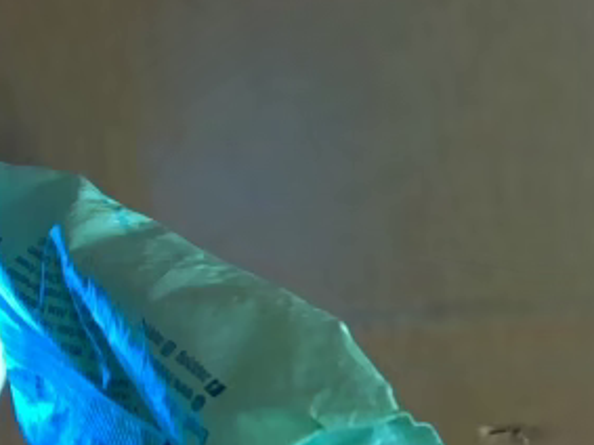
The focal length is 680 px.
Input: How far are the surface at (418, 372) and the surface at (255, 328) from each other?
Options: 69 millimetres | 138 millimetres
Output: 138 millimetres
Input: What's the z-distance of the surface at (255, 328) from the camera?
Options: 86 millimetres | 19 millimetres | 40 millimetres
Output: 86 millimetres
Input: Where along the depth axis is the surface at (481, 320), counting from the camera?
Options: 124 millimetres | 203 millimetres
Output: 203 millimetres
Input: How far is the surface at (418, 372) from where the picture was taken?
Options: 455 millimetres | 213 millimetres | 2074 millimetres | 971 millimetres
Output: 213 millimetres
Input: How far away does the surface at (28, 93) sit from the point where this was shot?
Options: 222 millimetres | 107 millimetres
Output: 222 millimetres
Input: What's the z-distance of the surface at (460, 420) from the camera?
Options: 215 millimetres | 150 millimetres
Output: 215 millimetres
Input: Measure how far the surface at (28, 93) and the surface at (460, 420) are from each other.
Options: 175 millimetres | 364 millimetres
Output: 175 millimetres
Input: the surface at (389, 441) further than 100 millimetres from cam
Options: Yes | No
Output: No
